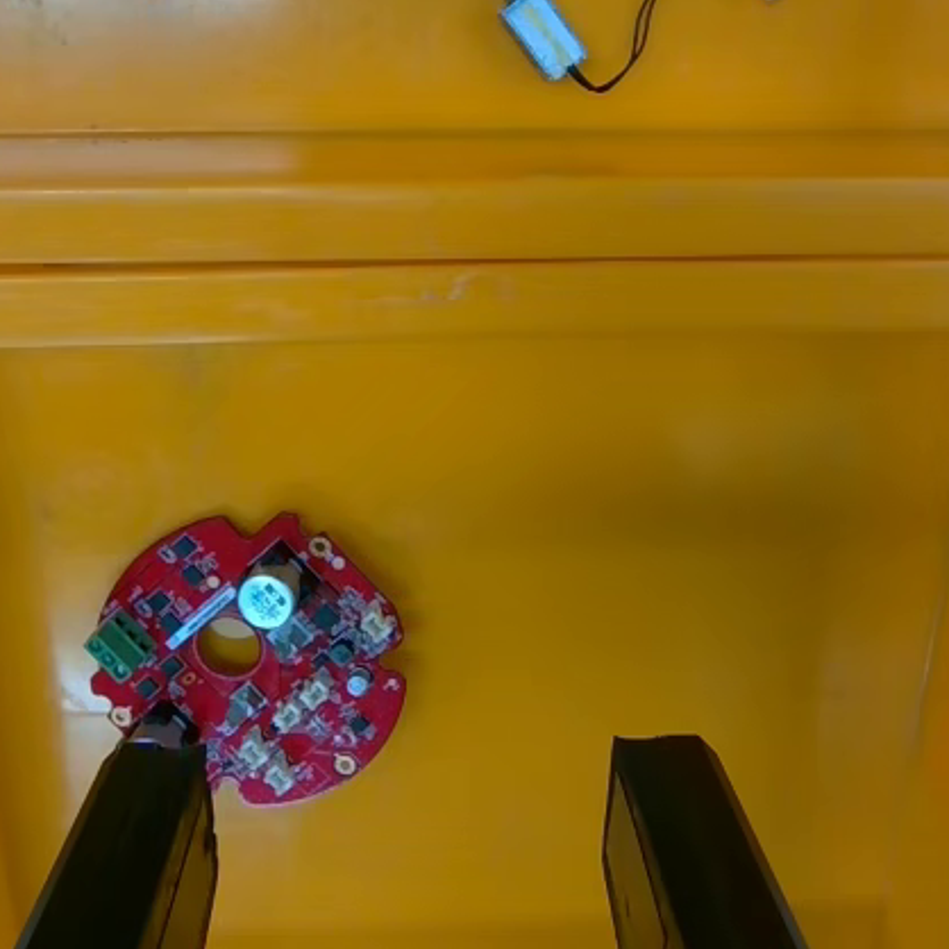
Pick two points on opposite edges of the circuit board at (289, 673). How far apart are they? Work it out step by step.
True size: about 9.1 cm
Edge pixels: (126, 570), (387, 736)
Apparent size = sqrt((387 - 126)^2 + (736 - 570)^2) = 309 px
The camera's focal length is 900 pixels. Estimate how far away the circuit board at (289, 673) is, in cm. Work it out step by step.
Distance from the camera = focal length * true size / apparent size = 900 * 9.1 / 309 = 26.5 cm
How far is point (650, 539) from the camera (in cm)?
26.3
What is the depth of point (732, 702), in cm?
28.1
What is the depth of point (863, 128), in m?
0.231
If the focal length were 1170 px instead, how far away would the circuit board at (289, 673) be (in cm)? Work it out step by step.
Distance from the camera = focal length * true size / apparent size = 1170 * 9.1 / 309 = 34.5 cm
